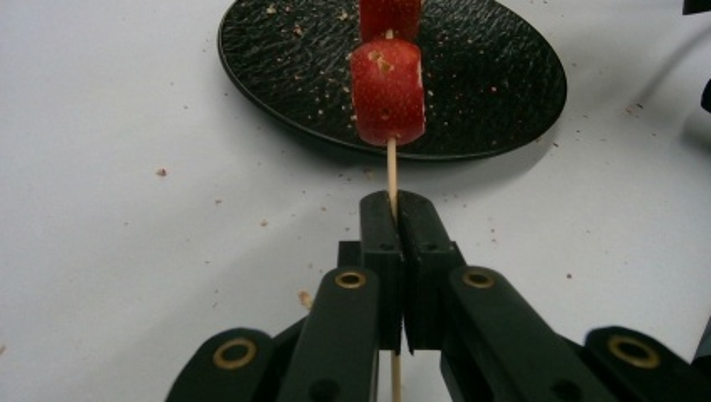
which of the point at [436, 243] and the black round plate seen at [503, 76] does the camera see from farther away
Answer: the black round plate seen at [503, 76]
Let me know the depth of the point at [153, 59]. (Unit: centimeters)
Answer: roughly 22.0 centimetres
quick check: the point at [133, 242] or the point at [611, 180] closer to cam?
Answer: the point at [133, 242]
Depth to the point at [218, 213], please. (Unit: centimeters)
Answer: roughly 15.8 centimetres
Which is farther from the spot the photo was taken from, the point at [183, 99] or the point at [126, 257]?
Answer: the point at [183, 99]
